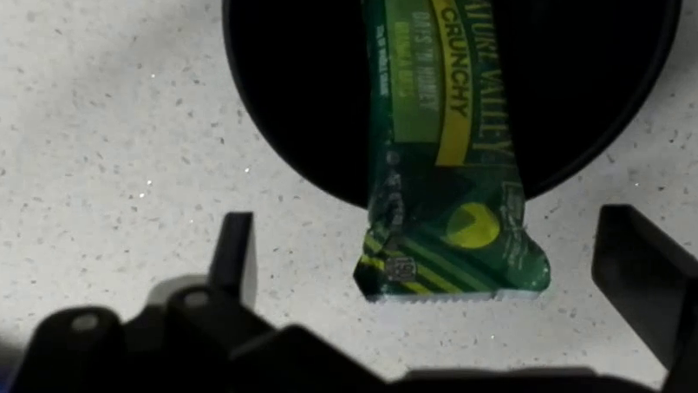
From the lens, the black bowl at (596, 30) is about 198 mm away.
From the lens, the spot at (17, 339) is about 296 mm away.
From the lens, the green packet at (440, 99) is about 182 mm away.
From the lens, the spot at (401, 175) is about 175 mm away.
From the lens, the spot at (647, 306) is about 141 mm away.
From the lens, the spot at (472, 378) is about 97 mm away.
